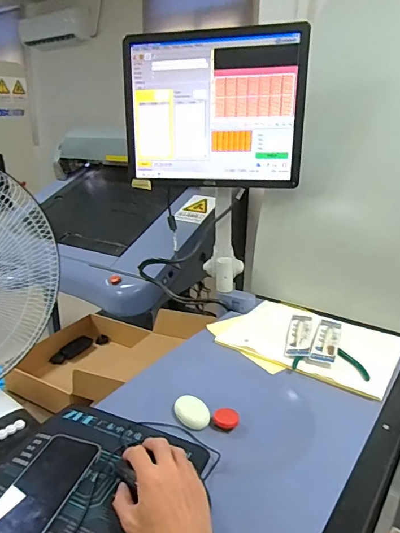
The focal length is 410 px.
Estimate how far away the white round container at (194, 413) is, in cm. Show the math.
Opposite edges: (174, 413), (210, 413)
Physical size ≈ 5.8 cm
Size in the image = 210 − 174 = 36 px
Distance from the camera = focal length × physical size / size in the image = 410 × 5.8 / 36 = 66.1 cm
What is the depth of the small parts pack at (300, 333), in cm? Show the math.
Opposite edges: (302, 315), (297, 357)
Physical size ≈ 8.5 cm
Size in the image = √((302 − 297)² + (357 − 315)²) = 42 px
Distance from the camera = focal length × physical size / size in the image = 410 × 8.5 / 42 = 83.0 cm
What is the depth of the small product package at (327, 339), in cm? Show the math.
Opposite edges: (331, 320), (320, 364)
Physical size ≈ 8.8 cm
Size in the image = √((331 − 320)² + (364 − 320)²) = 45 px
Distance from the camera = focal length × physical size / size in the image = 410 × 8.8 / 45 = 80.2 cm
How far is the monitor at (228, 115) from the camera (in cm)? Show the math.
Opposite edges: (124, 104), (304, 104)
Physical size ≈ 38.4 cm
Size in the image = 304 − 124 = 180 px
Distance from the camera = focal length × physical size / size in the image = 410 × 38.4 / 180 = 87.5 cm
